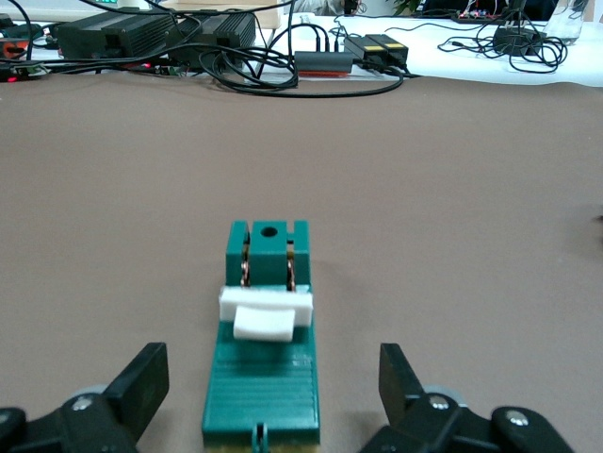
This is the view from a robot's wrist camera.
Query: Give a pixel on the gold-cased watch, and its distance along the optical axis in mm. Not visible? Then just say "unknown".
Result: unknown
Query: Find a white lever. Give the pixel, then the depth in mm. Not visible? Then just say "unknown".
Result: (267, 316), 145 mm
